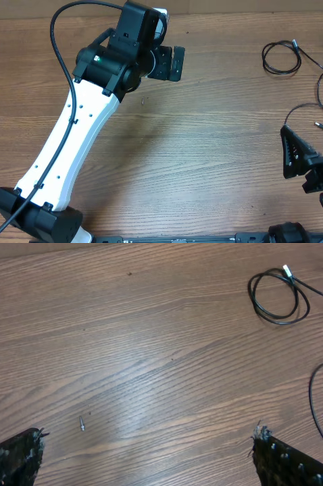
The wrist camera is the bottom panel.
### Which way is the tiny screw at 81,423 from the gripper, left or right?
Pretty sure it's left.

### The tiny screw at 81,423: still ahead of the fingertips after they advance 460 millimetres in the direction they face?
No.

